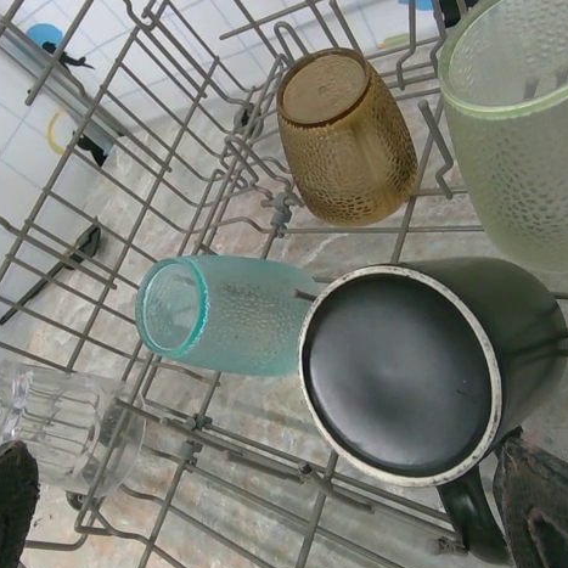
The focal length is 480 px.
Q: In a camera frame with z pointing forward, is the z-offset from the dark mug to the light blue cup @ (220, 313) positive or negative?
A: Positive
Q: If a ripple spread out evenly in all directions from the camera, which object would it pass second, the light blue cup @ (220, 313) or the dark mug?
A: The light blue cup
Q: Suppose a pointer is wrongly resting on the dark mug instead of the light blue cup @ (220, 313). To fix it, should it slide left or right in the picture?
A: Left
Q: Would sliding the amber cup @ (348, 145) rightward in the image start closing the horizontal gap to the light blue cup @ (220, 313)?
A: No
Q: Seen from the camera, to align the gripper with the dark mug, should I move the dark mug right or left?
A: Left
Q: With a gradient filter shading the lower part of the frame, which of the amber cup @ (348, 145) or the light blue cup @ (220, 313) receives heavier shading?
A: The light blue cup
